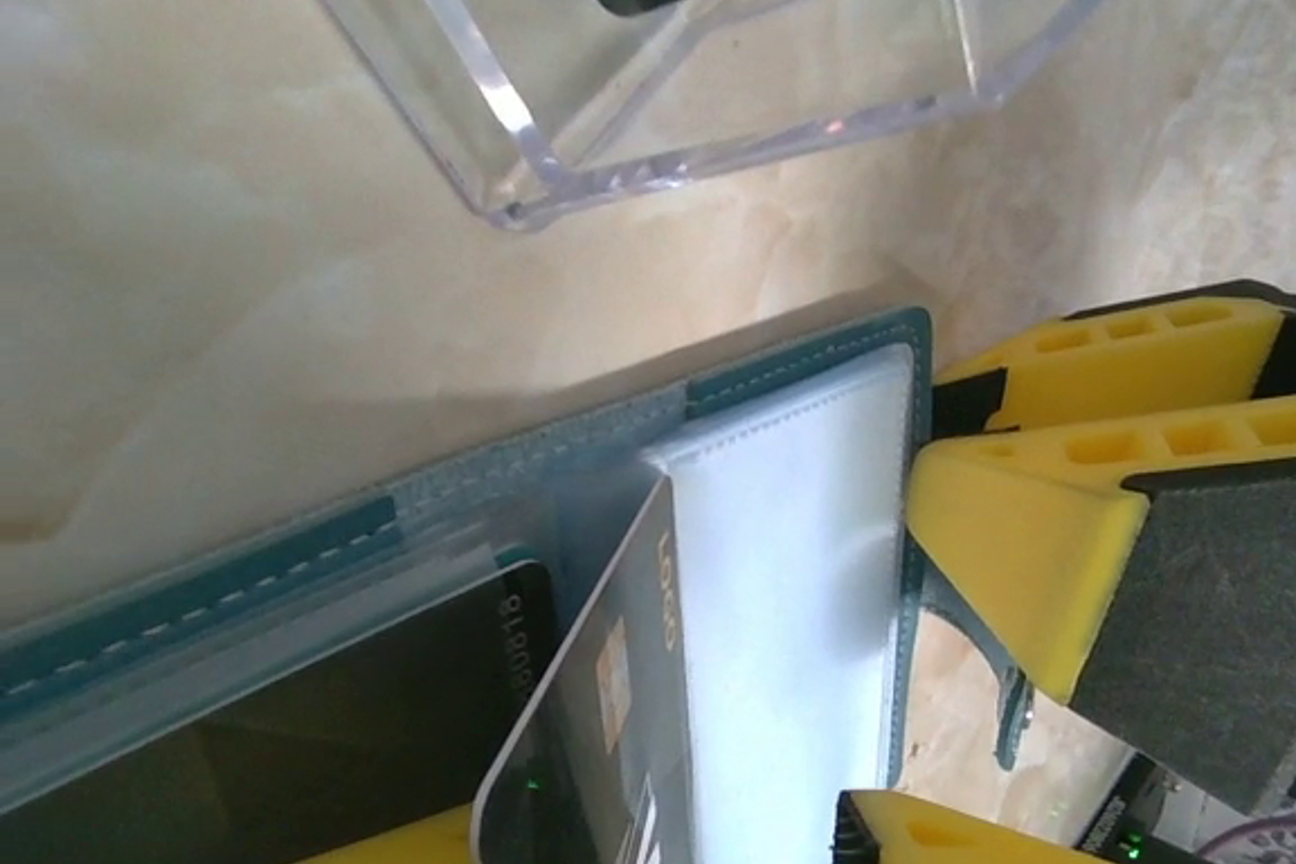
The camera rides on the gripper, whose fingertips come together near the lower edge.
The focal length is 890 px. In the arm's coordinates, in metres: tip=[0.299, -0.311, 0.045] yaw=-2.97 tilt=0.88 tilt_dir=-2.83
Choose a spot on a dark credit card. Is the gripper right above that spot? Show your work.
Dark credit card: pixel (592, 860)
Spot straight below the gripper: (643, 790)
Gap right in the picture ≈ -0.014 m
Gap up in the picture ≈ 0.003 m
Picture right, in the arm's axes = (cos(yaw), sin(yaw)) = (cos(-2.97), sin(-2.97)) = (-0.985, -0.171)
Picture up, in the arm's axes = (-sin(yaw), cos(yaw)) = (0.171, -0.985)
Move = gap right × picture right + gap up × picture up = -0.014 × (-0.985, -0.171) + 0.003 × (0.171, -0.985) = (0.014, -0.001) m
Goal = tip + move = (0.299, -0.311) + (0.014, -0.001) = (0.313, -0.312) m
Distance to move = √(0.014² + (-0.001)²) = 0.014 m
Lined up (within 0.02 m)? 0.014 < 0.02, so yes
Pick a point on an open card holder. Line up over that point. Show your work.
Open card holder: pixel (799, 365)
Spot straight below the gripper: (643, 790)
Gap right in the picture ≈ 0.050 m
Gap up in the picture ≈ 0.039 m
Picture right, in the arm's axes = (cos(yaw), sin(yaw)) = (cos(-2.97), sin(-2.97)) = (-0.985, -0.171)
Picture up, in the arm's axes = (-sin(yaw), cos(yaw)) = (0.171, -0.985)
Move = gap right × picture right + gap up × picture up = 0.050 × (-0.985, -0.171) + 0.039 × (0.171, -0.985) = (-0.043, -0.047) m
Goal = tip + move = (0.299, -0.311) + (-0.043, -0.047) = (0.256, -0.358) m
Distance to move = √((-0.043)² + (-0.047)²) = 0.064 m
Lined up to begin with (within 0.02 m)? 0.064 ≥ 0.02, so no
